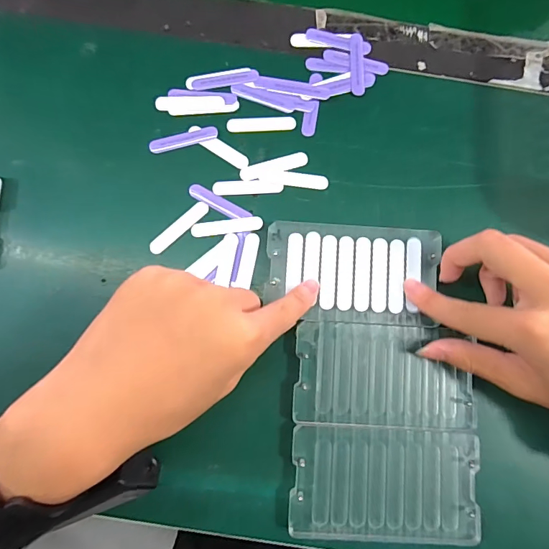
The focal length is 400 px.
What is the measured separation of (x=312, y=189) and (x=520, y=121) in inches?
6.75

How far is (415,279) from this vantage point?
0.898ft

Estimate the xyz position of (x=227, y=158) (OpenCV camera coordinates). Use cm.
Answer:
(-3.5, -8.7, 30.0)

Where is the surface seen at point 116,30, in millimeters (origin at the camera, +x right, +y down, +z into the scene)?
(-122, -190, 316)

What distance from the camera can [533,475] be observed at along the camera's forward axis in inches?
10.45

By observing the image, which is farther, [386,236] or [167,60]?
[167,60]

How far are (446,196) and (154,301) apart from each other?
8.67 inches

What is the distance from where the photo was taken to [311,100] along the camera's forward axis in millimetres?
301

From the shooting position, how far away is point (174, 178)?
0.301 m

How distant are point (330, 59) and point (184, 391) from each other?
26.4 cm

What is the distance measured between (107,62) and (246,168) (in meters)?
0.136

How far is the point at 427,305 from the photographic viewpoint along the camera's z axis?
0.256 m

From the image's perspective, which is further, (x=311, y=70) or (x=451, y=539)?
(x=311, y=70)

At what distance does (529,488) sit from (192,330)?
0.831 ft

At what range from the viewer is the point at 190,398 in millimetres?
198

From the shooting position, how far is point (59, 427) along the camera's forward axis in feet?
0.621

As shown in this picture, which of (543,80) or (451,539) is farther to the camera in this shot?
(543,80)

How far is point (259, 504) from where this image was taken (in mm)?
272

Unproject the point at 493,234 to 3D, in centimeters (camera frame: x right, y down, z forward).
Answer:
(12.6, -2.3, 22.1)

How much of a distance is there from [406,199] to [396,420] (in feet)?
0.513

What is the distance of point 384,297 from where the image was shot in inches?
10.78
